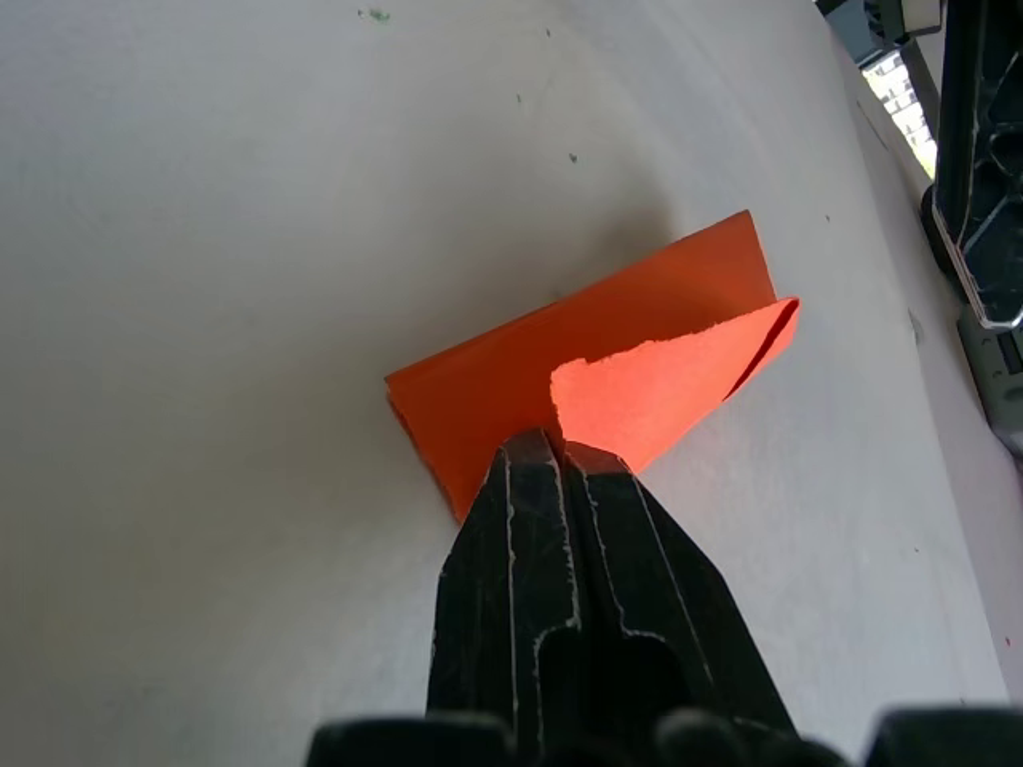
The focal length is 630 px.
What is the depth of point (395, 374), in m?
0.11
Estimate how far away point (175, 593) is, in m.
0.08
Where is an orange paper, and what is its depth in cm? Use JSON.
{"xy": [616, 368], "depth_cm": 11.5}
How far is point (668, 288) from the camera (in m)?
0.16
